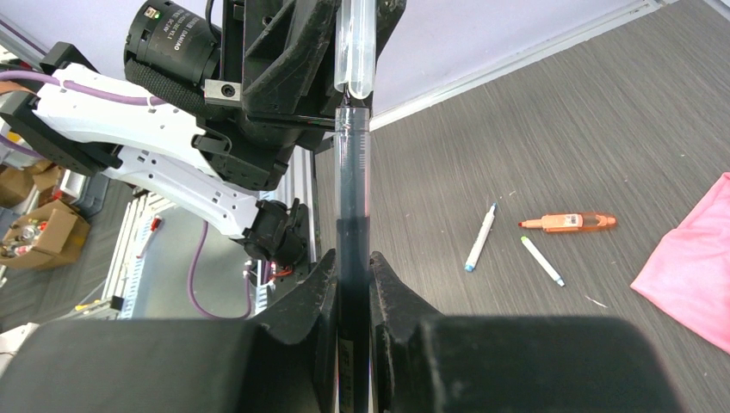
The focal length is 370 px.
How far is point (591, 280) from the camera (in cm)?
46.3
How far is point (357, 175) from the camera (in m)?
0.101
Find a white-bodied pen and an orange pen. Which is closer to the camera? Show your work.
White-bodied pen: at (478, 247), depth ≈ 54.0 cm
Orange pen: at (584, 221), depth ≈ 48.8 cm
Comparison: 48.8 < 54.0
Answer: orange pen
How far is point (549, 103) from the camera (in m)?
0.610
